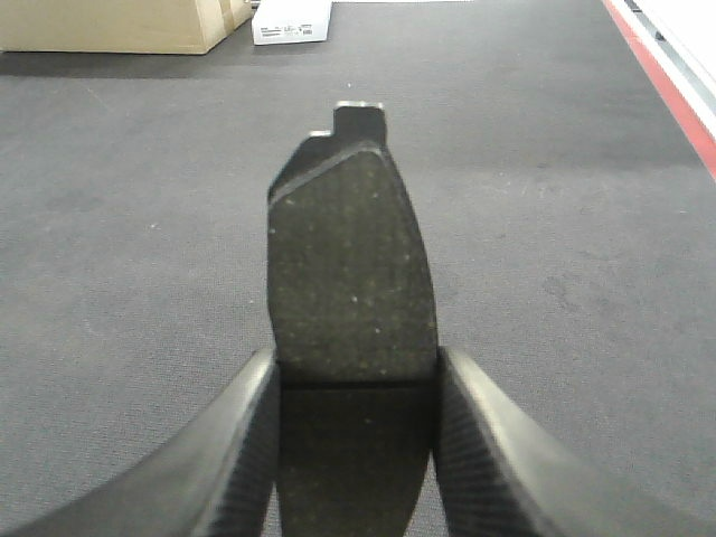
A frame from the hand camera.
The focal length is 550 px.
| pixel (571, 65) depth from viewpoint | 88 centimetres |
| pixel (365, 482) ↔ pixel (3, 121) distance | 94 centimetres |
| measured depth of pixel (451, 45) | 99 centimetres |
